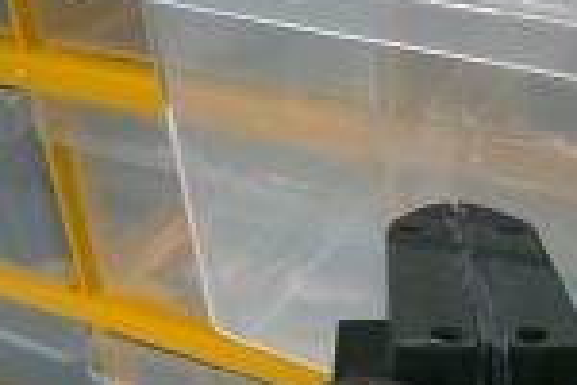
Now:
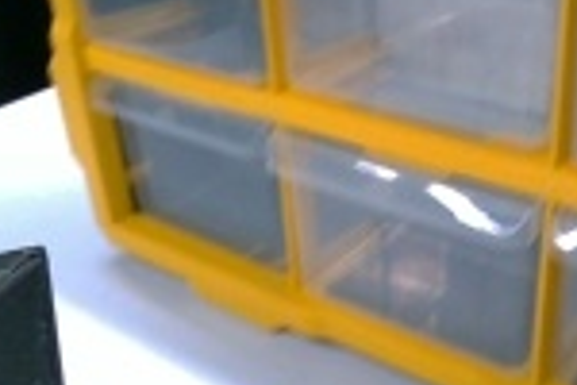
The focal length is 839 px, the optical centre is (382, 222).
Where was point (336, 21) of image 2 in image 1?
[148, 234]
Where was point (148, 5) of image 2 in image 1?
out of view
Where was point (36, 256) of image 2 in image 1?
on the gripper
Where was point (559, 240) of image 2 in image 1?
out of view
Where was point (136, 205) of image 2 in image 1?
out of view
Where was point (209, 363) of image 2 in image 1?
out of view
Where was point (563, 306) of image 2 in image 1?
out of view
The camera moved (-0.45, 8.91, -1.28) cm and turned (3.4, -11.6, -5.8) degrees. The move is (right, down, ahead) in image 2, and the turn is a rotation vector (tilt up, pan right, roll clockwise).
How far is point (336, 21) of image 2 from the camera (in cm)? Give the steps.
Match in image 1: (148, 234)
Lens distortion: small
Without the rotation = (148, 234) rotated by (-3.4, 11.6, 5.8) degrees = (321, 268)
Shift in y = 268 - 21 = 247 px
Pixels from centre = 268 - 222 = 46 px
Depth = (focal length · move down - pixels from centre · move ahead) / shift = (839 · 8.91 - 46 · (-1.28)) / 247 = (7475.49 - (-58.88)) / 247 = 7534.37 / 247 = 30.5 cm
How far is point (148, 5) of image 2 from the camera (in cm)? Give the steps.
Match in image 1: out of view, so can't triangulate
Estimated depth ≈ 35.9 cm
